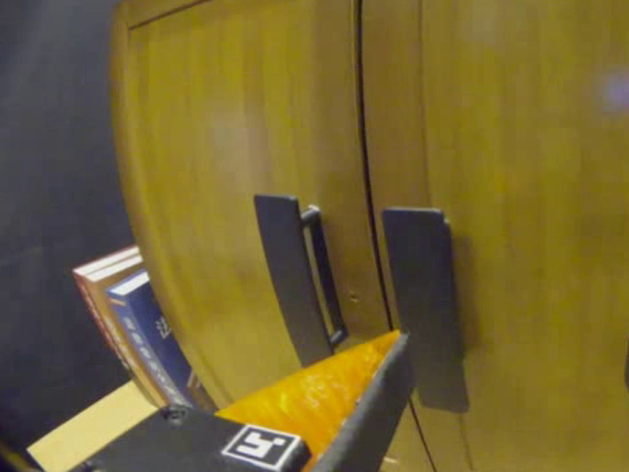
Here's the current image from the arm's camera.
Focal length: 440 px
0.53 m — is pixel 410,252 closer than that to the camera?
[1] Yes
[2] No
1
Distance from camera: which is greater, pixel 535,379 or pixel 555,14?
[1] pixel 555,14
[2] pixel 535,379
2
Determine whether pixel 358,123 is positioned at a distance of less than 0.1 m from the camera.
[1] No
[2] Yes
1
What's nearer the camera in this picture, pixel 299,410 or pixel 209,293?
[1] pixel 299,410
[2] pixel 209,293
1
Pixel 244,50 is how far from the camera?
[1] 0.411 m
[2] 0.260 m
2
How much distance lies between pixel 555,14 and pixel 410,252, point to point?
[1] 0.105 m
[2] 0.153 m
2
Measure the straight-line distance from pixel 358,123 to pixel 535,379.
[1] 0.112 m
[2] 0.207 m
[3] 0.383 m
2
